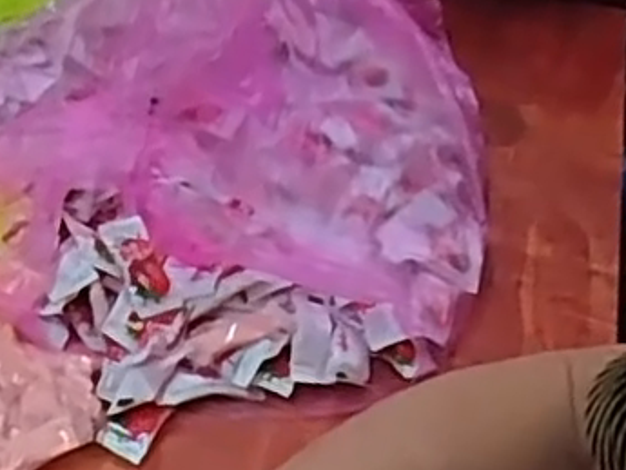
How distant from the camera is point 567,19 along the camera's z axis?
0.830 m

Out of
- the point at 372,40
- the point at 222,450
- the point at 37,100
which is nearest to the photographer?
the point at 222,450

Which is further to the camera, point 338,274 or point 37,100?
point 37,100

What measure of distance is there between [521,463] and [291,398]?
0.180 meters

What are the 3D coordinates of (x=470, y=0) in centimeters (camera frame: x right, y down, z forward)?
(12.0, -17.9, 81.9)

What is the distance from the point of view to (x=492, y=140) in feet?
2.295

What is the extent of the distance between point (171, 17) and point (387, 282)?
22.4 centimetres

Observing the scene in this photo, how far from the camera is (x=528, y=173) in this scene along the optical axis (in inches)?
26.63

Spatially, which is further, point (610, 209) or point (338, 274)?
point (610, 209)

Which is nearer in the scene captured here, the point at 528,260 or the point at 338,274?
the point at 338,274

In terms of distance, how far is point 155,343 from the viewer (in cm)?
51.9

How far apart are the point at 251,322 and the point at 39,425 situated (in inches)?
4.56

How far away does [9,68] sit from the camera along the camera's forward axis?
2.074 ft

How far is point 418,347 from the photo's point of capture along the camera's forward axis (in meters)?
0.543

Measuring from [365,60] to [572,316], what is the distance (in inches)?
8.22

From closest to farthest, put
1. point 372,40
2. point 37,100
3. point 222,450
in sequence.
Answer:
1. point 222,450
2. point 37,100
3. point 372,40

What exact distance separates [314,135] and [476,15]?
23.6cm

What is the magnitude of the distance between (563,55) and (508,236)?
0.216 metres

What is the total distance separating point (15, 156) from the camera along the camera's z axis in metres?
0.558

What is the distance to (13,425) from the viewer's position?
0.498 m

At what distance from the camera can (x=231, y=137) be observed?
660 millimetres

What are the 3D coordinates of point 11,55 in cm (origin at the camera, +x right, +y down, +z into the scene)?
(-18.7, -11.1, 64.7)

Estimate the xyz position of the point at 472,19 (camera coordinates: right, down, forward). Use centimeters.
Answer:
(11.9, -16.1, 80.1)
